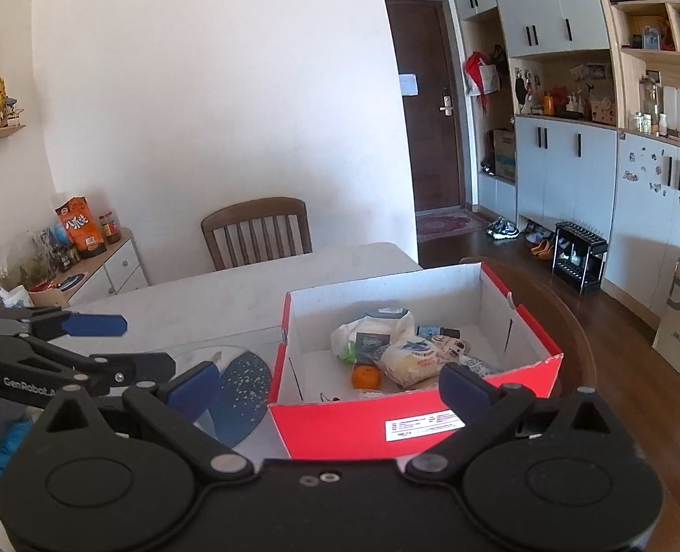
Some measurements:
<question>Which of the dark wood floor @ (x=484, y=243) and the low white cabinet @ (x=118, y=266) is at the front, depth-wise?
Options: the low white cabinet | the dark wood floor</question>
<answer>the low white cabinet</answer>
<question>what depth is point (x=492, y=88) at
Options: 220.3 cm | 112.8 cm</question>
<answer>220.3 cm</answer>
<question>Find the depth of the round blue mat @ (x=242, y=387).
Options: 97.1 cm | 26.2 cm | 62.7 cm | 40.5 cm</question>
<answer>40.5 cm</answer>
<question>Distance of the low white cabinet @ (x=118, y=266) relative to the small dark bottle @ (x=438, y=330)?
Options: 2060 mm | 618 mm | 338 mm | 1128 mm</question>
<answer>1128 mm</answer>
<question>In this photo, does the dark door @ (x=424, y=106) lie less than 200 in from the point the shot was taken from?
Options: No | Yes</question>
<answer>Yes</answer>
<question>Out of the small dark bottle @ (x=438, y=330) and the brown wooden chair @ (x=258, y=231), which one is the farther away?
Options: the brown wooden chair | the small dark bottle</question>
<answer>the brown wooden chair</answer>
